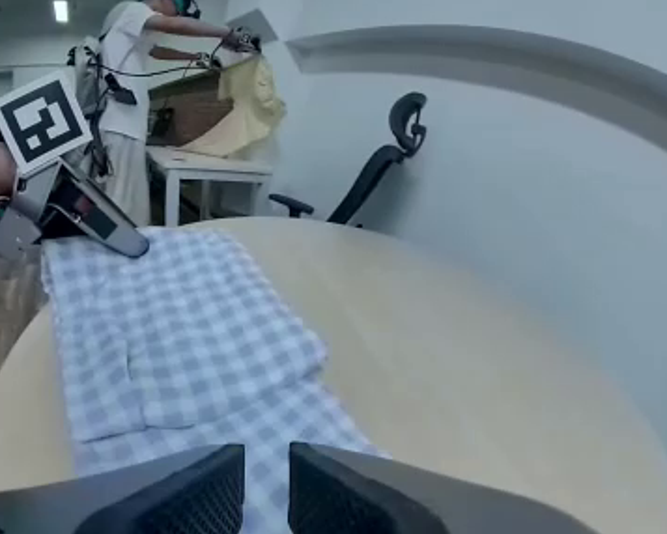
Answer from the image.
From where the camera is, is pixel (290, 49) the more distant one compared to pixel (174, 262)? Answer: yep
From where the camera is, is pixel (12, 355) the more distant one compared to pixel (522, 191)? Answer: nope
From where the camera is, is pixel (496, 301) the more distant one compared to pixel (193, 167)? Answer: nope
Find the depth of pixel (64, 172). Answer: 16.4 centimetres
Distance of pixel (290, 49) relative to pixel (64, 172)? Answer: 172.5 centimetres
